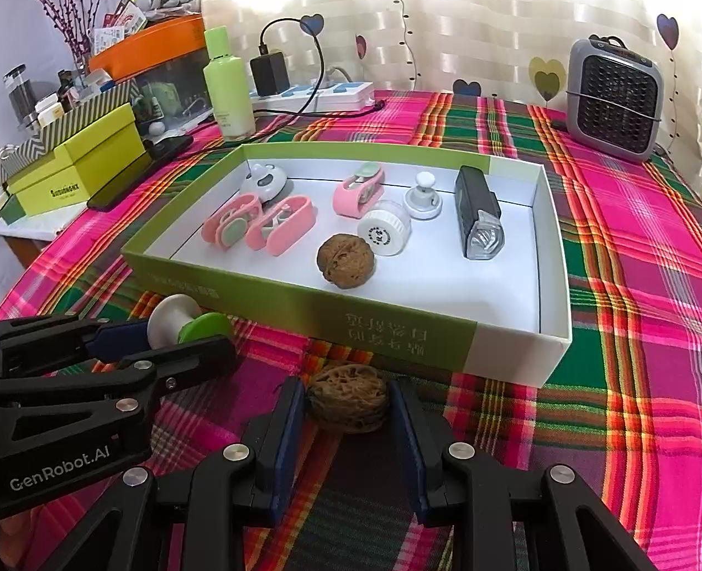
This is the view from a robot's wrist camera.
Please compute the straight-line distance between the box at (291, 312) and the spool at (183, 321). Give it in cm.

5.1 cm.

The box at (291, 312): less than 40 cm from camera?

Yes.

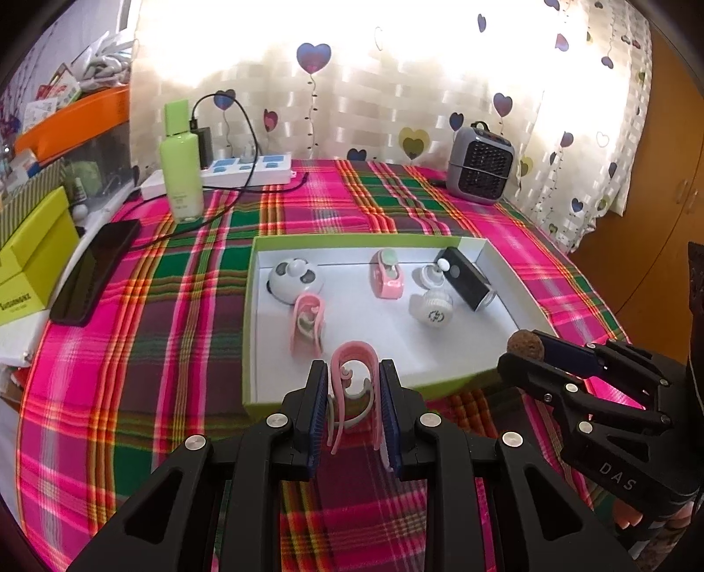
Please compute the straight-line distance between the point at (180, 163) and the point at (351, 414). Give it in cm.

29.8 cm.

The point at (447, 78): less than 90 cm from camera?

Yes.

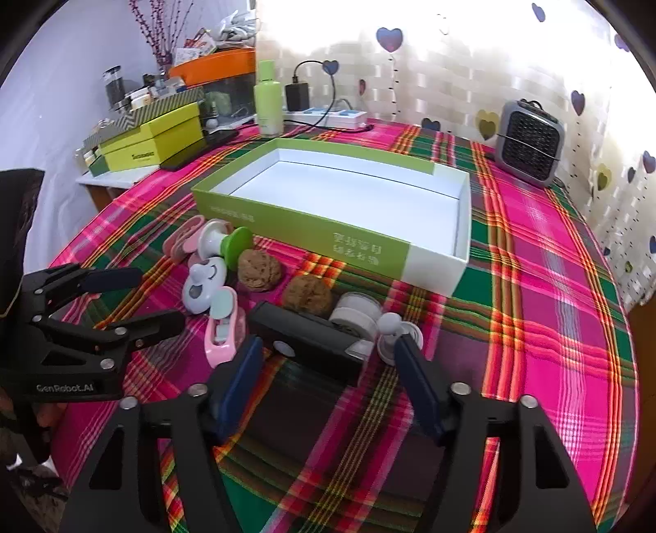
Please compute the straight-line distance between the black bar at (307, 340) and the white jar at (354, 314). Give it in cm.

2.8 cm.

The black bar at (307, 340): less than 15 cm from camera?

Yes.

